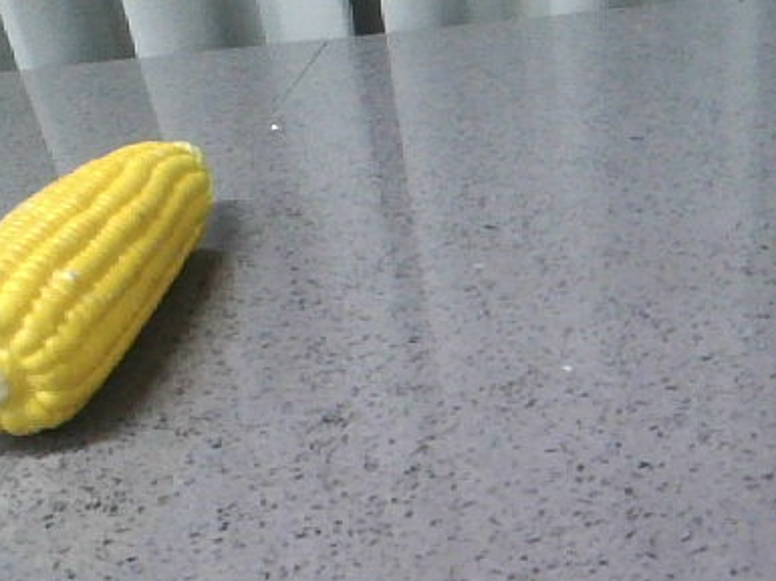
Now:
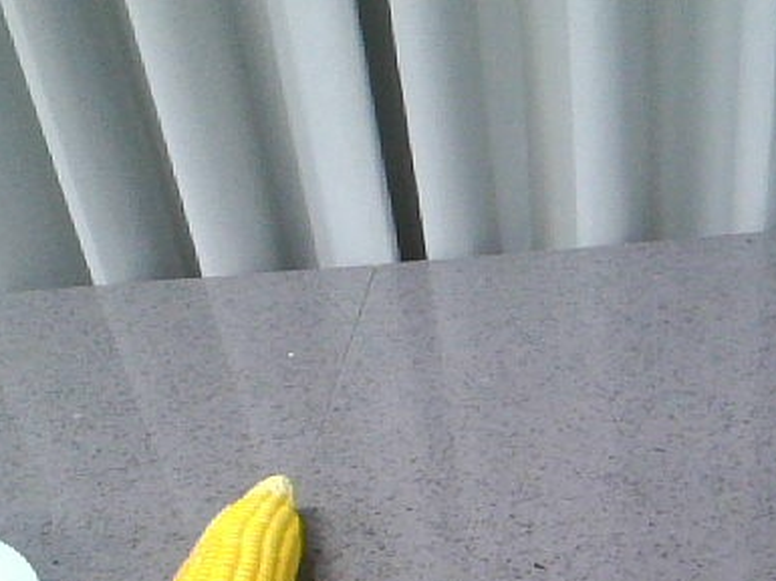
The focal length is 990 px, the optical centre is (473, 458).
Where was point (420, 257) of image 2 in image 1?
[377, 31]
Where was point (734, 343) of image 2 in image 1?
[724, 63]
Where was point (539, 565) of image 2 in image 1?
[490, 226]
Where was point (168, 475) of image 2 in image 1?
hidden
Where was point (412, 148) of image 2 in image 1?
out of view
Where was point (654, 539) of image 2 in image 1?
[626, 199]
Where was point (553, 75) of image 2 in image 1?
out of view
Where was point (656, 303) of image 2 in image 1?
[636, 44]
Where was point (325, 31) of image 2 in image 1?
out of view
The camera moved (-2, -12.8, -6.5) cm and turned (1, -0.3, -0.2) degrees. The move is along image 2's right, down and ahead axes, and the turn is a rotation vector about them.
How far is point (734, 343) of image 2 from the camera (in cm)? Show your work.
Same point in image 1: (724, 63)
Lens distortion: small
Corrected for the turn = (724, 63) rotated by (-1, 0.3, 0.2) degrees = (729, 83)
Shift in y = 83 - 343 = -260 px
Pixels from centre = 83 - 458 = -375 px
Depth = (focal length × move down - pixels from centre × move ahead) / shift = (990 × (-12.8) - (-375) × (-6.5)) / (-260) = (-12672 - 2437.5) / (-260) = -15109.5 / (-260) = 58.1 cm
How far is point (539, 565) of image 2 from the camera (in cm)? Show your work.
Same point in image 1: (490, 226)
Lens distortion: small
Corrected for the turn = (490, 226) rotated by (-1, 0.3, 0.2) degrees = (496, 244)
Shift in y = 244 - 565 = -321 px
Pixels from centre = 244 - 458 = -214 px
Depth = (focal length × move down - pixels from centre × move ahead) / shift = (990 × (-12.8) - (-214) × (-6.5)) / (-321) = (-12672 - 1391) / (-321) = -14063 / (-321) = 43.8 cm
